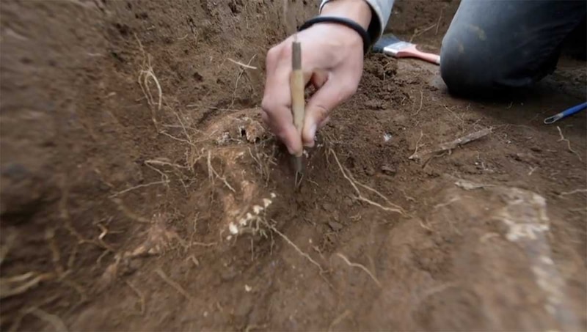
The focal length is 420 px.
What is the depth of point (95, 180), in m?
0.347
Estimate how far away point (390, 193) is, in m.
0.417
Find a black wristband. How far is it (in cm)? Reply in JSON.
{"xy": [343, 23], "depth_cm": 43.1}
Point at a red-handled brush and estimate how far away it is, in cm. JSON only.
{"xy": [403, 49], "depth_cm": 76.9}
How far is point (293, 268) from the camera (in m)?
0.365
